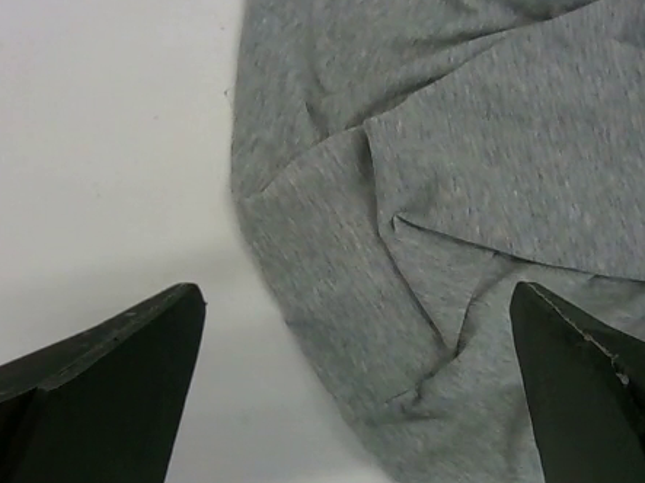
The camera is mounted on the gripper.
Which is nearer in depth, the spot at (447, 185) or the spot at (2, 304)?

the spot at (447, 185)

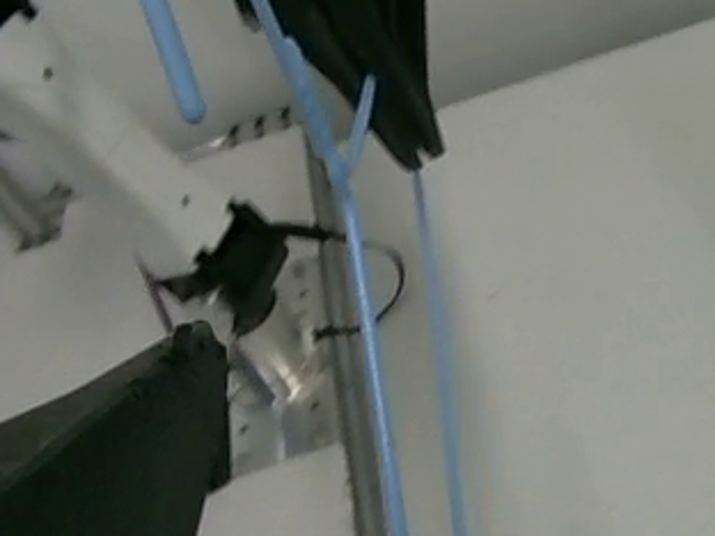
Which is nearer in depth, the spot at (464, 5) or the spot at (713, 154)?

the spot at (713, 154)

